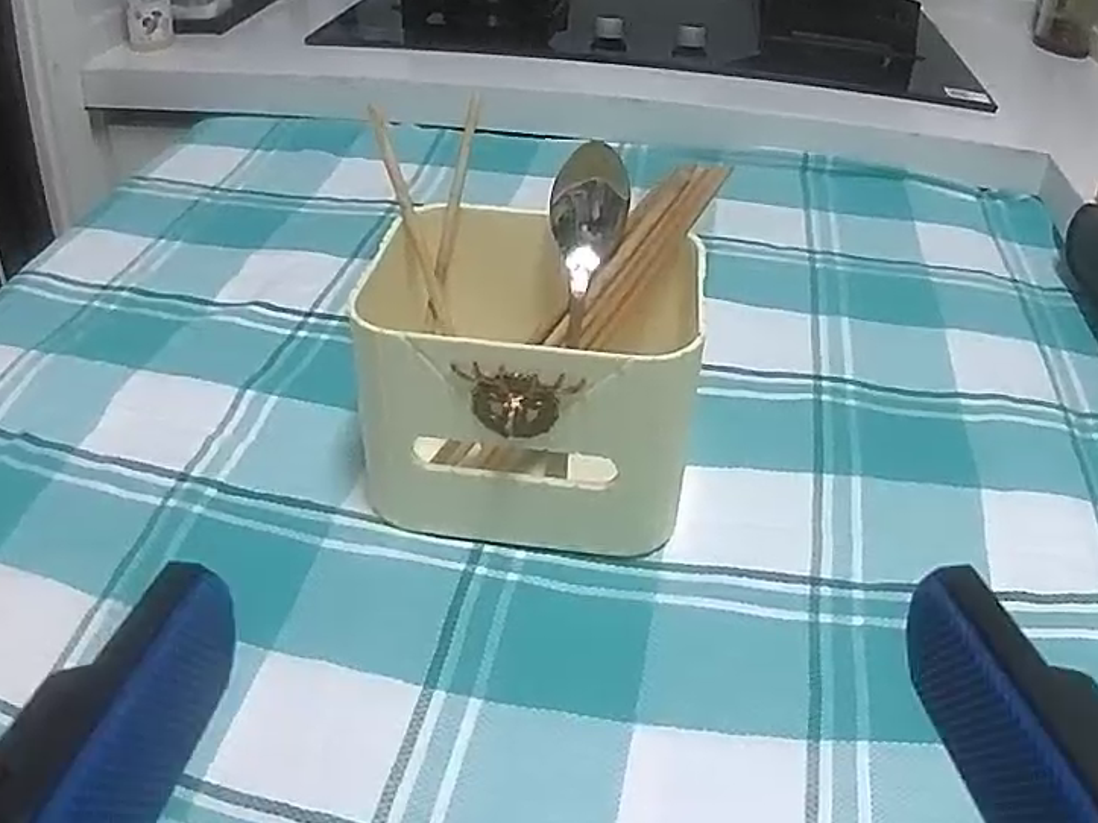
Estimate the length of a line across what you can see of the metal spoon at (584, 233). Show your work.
True span ≈ 8.6 cm
Endpoints: (572, 308), (600, 141)
Span in pixels = √((600 - 572)² + (308 - 141)²) = 169 px
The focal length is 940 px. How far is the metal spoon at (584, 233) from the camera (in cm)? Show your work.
Depth = focal length × true span / span in pixels = 940 × 8.6 / 169 = 47.8 cm
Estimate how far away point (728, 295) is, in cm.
66.5
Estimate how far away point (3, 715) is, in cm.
34.1
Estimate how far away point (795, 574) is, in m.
0.45
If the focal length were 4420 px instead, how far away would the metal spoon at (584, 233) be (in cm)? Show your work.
Depth = focal length × true span / span in pixels = 4420 × 8.6 / 169 = 224.9 cm
